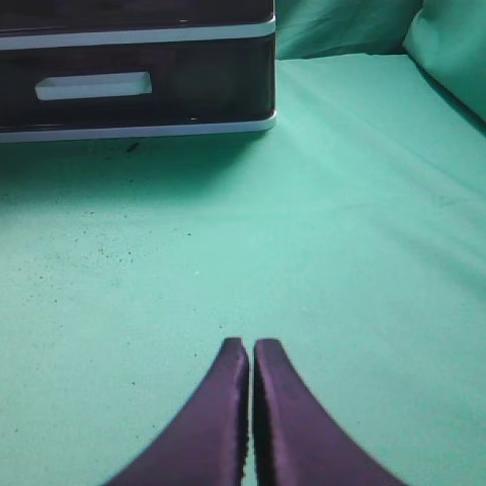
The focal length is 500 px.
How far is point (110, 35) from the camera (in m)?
0.434
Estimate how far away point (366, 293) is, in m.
0.310
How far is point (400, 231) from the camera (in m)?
0.354
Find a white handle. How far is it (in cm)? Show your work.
Location: (124, 83)
Endpoints: (35, 89), (151, 83)
Span in the image = sqrt((151 - 35)^2 + (89 - 83)^2) = 116 px
Actual span: about 10.0 cm
Depth = focal length * actual span / span in the image = 500 * 10.0 / 116 = 43.1 cm
